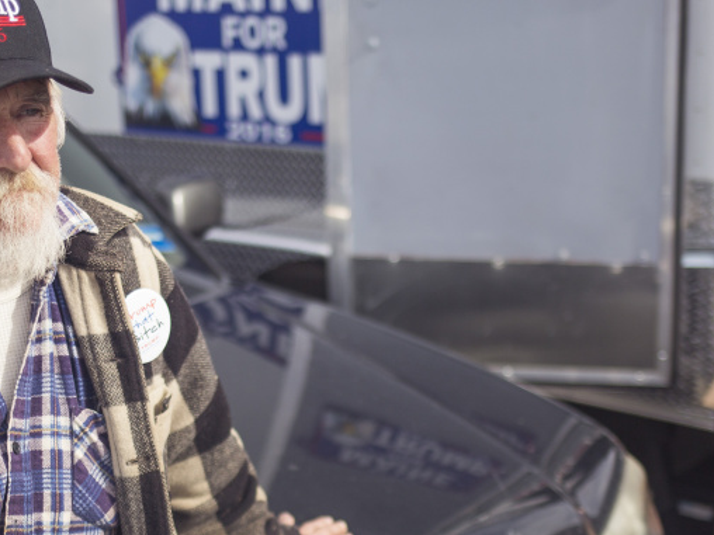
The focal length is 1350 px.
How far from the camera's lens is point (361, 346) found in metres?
3.14

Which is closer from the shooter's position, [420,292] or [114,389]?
[114,389]

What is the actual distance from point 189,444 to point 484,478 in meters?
0.75

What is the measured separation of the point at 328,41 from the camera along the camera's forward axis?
4.85 m

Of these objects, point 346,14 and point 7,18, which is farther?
point 346,14

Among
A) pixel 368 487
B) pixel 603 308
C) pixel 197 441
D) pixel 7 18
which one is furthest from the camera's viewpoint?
pixel 603 308

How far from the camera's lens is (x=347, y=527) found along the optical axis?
233 cm

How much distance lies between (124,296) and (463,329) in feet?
10.2

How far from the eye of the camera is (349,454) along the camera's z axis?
8.50ft

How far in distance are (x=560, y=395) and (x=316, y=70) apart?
1.46m

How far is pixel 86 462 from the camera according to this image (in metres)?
1.78

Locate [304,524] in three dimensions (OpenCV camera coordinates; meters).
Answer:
(-0.09, 0.44, 2.30)

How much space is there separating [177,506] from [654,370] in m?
2.95

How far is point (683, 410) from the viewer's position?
15.4 feet

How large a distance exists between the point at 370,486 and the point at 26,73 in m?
1.13

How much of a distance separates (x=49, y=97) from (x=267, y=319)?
1459 mm

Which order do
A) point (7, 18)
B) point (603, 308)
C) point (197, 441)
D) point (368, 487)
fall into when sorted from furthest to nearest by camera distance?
point (603, 308) > point (368, 487) > point (197, 441) > point (7, 18)

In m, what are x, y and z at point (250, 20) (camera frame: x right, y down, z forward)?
(-0.40, -0.92, 5.11)

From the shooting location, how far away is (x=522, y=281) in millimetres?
4738

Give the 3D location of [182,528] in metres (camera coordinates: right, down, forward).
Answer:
(-0.27, 0.41, 2.06)

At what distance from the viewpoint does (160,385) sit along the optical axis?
1904mm

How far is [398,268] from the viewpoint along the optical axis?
16.1 feet
